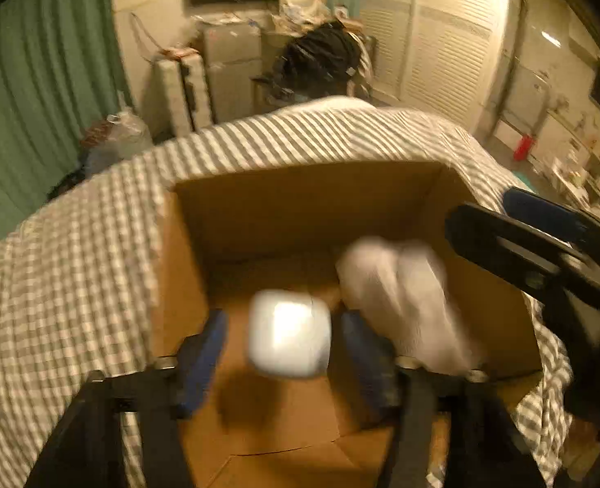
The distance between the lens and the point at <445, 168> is 7.1 in.
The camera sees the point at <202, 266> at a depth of 8.1 in.
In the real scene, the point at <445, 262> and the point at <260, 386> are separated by 7.4 in, point to point.
